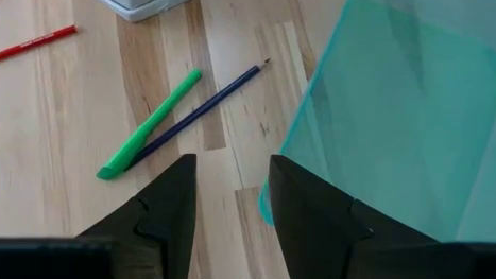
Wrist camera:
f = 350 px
- If the gripper needs to reach the red pencil at (69, 30), does it go right or left from the camera's viewpoint?
= left
- In photo terms, if a rope tied to the teal bin at (415, 132) is pulled rightwards, does the teal bin at (415, 132) move toward the centre or away from the centre?
= away from the centre
- To nest the dark pencil at (253, 71) onto the red pencil at (69, 30), which horizontal direction must the dark pencil at (253, 71) move as the camera sees it: left or right?
= left
- Suppose the green pen at (118, 162) were carried across to the other side of the gripper. Would the gripper then be to the right of it, as the camera sees it?
= no
- In a coordinate system for this image where y increases upward, would the green pen at (118, 162) get a higher y value than the dark pencil at (253, 71)?
= no
- If the camera pans steadily, which direction, right or left, keeps the green pen at (118, 162) in view the longest?
= left
